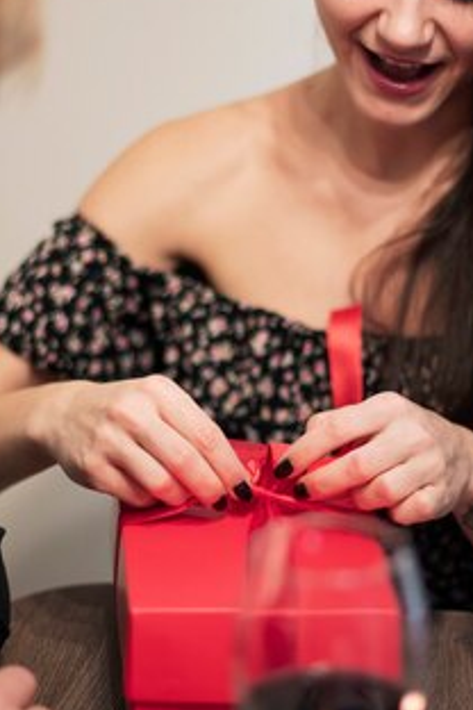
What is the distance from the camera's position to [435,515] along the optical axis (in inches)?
55.9

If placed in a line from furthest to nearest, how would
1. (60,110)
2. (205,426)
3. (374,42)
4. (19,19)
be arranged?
(60,110) → (374,42) → (205,426) → (19,19)

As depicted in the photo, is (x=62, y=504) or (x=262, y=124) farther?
(x=62, y=504)

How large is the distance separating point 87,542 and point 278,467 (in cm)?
130

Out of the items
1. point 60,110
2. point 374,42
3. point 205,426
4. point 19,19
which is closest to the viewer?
point 19,19

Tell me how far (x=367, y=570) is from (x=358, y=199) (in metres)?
0.99

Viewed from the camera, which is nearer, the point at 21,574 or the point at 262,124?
the point at 262,124

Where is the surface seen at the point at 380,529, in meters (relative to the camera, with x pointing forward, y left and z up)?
(1.01, -0.08, -0.10)

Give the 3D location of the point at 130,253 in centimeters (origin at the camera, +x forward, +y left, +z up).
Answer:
(191, 11, 11)

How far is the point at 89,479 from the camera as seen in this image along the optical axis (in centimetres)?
144

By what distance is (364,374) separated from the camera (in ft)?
5.94

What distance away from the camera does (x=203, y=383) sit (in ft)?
6.08

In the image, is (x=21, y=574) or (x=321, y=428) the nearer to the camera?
(x=321, y=428)

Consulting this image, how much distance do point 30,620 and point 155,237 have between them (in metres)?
0.59

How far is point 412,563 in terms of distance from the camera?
3.17 feet

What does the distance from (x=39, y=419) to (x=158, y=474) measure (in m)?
0.24

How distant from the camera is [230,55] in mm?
2499

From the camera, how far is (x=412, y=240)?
183 cm

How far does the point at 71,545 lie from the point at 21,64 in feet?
5.45

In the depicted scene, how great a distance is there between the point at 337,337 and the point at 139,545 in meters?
0.40

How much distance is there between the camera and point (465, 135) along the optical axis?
73.6 inches

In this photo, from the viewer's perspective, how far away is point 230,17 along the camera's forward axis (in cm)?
249

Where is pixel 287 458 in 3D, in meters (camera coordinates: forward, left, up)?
(1.38, -0.04, -0.08)
